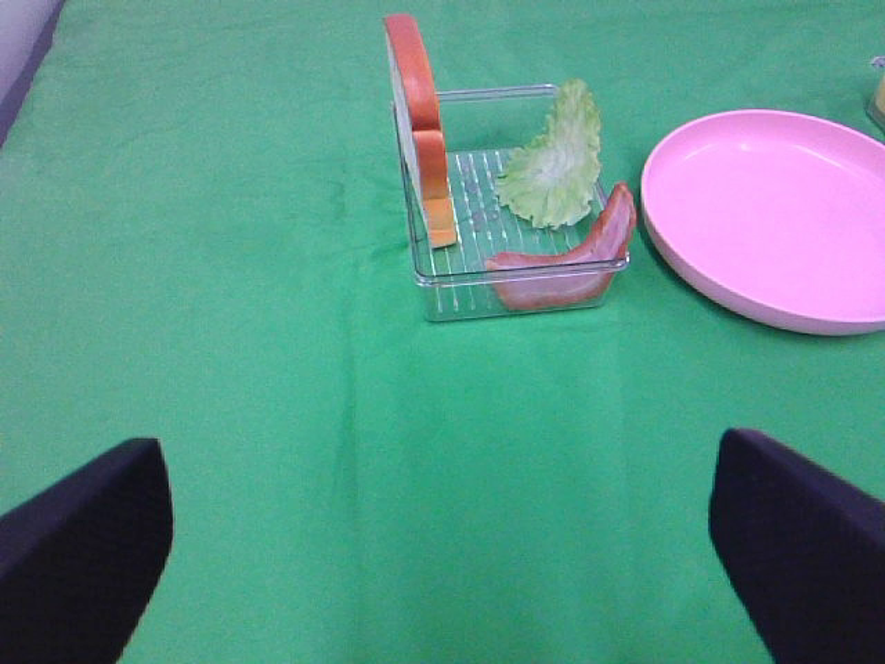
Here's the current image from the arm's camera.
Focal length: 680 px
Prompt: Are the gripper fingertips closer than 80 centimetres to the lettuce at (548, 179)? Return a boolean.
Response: true

